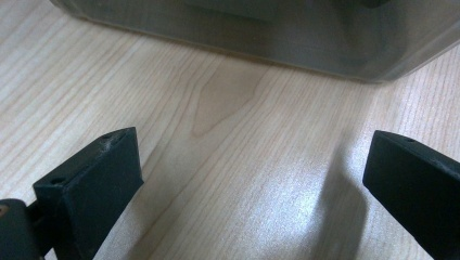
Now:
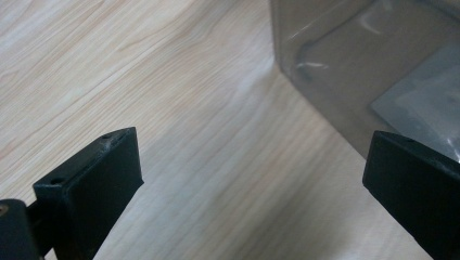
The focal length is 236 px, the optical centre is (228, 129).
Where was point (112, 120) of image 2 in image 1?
out of view
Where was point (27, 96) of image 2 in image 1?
out of view
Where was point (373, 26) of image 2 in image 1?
out of view
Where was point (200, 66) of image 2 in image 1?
out of view
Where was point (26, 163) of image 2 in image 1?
out of view
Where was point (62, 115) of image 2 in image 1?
out of view
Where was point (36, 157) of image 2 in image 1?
out of view
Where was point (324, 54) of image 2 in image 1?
out of view
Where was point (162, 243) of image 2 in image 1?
out of view
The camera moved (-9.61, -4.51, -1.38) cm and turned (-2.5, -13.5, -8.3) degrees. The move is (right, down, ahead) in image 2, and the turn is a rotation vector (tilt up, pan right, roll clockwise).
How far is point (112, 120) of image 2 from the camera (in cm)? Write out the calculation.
Match in image 1: out of view, so can't triangulate
Estimated depth ≈ 16.3 cm
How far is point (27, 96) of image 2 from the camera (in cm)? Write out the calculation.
Match in image 1: out of view, so can't triangulate
Estimated depth ≈ 18.0 cm
